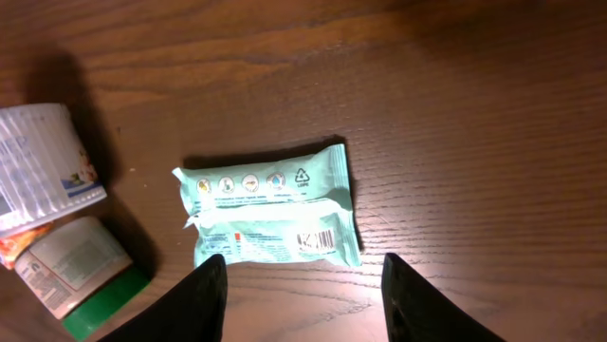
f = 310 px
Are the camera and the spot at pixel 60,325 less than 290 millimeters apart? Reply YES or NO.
NO
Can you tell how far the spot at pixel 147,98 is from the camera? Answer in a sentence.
The spot at pixel 147,98 sits about 242 millimeters away.
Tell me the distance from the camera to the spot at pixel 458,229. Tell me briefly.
Looks like 198 millimeters.
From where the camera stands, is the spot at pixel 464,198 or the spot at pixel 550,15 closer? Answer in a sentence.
The spot at pixel 550,15 is nearer the lens.
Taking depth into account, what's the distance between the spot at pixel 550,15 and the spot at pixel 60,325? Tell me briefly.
Looks like 532 millimeters.
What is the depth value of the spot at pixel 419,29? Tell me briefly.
Estimated at 175 millimeters.
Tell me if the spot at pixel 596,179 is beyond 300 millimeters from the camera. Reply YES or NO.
NO
